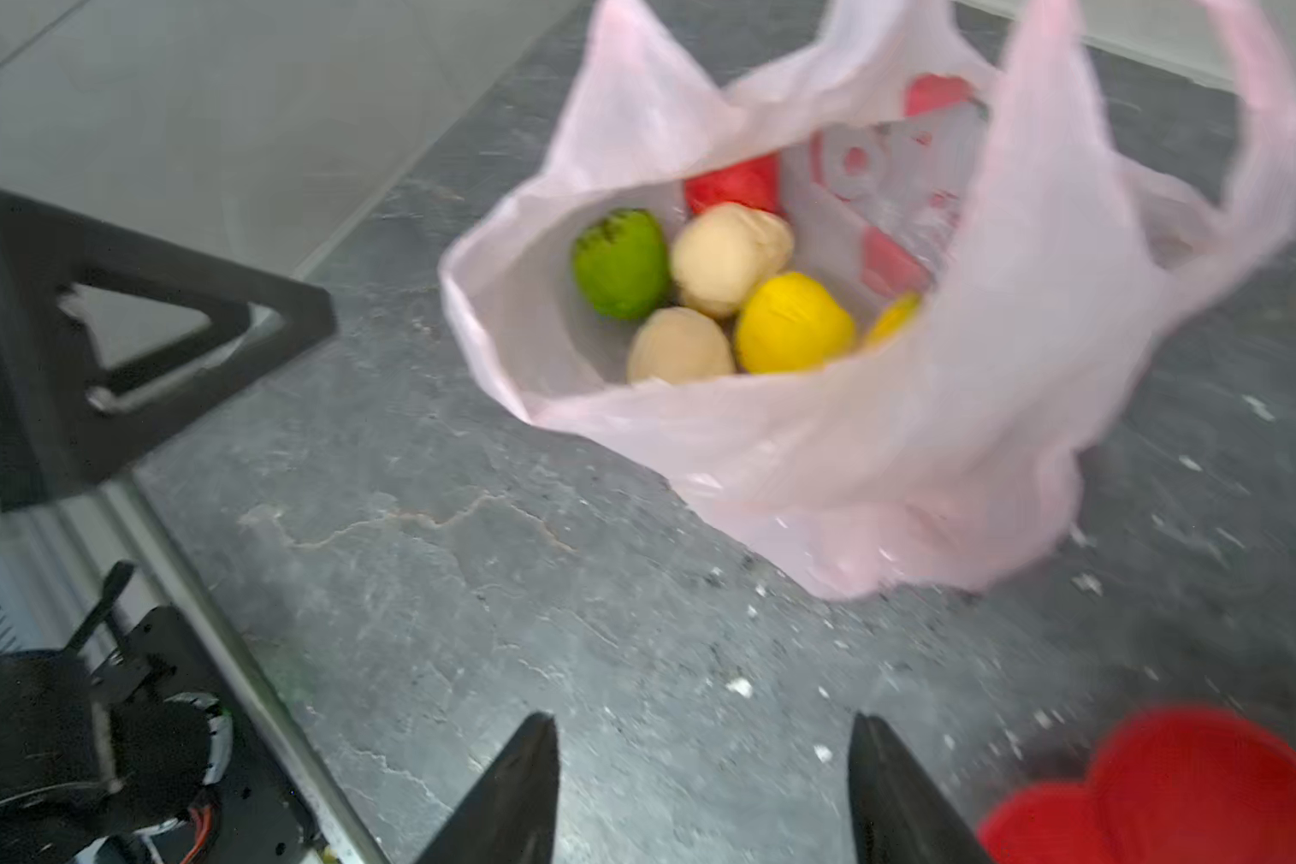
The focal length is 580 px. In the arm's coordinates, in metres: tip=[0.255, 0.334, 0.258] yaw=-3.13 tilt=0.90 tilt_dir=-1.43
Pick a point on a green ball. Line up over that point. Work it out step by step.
Green ball: pixel (618, 259)
Where the gripper would land: (776, 699)
Error right in the image ≈ -0.085 m
Error up in the image ≈ 0.246 m
Image right, in the arm's axes = (cos(yaw), sin(yaw)) = (cos(-3.13), sin(-3.13)) = (-1.000, -0.012)
Image up, in the arm's axes = (-sin(yaw), cos(yaw)) = (0.012, -1.000)
Move = error right × image right + error up × image up = -0.085 × (-1.000, -0.012) + 0.246 × (0.012, -1.000) = (0.088, -0.245) m
Target = tip + move = (0.255, 0.334) + (0.088, -0.245) = (0.343, 0.089) m
Distance to move = √(0.088² + (-0.245)²) = 0.260 m
Already lined up (within 0.02 m)? 0.260 ≥ 0.02, so no
